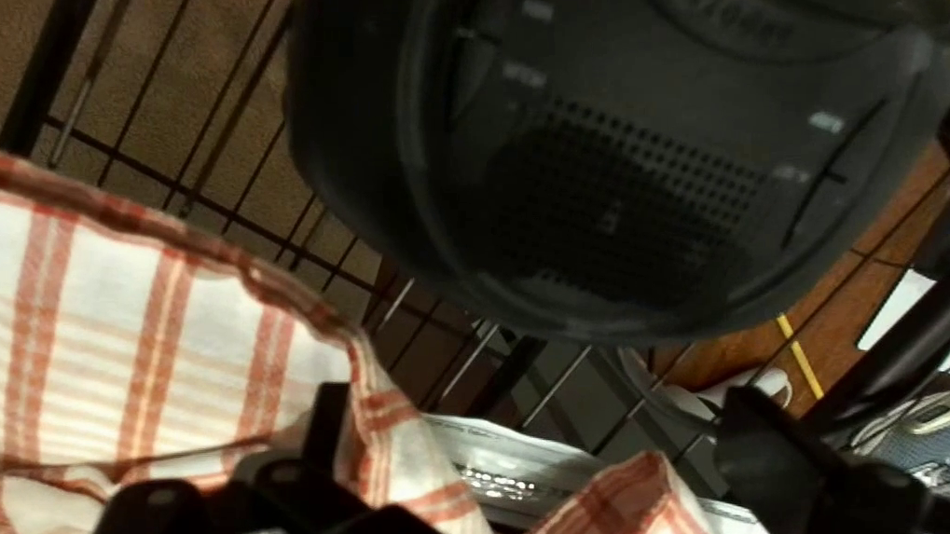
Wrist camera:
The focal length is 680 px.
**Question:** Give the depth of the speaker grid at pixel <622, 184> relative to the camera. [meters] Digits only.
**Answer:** 0.128

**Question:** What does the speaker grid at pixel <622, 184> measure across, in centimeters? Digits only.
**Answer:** 3.4

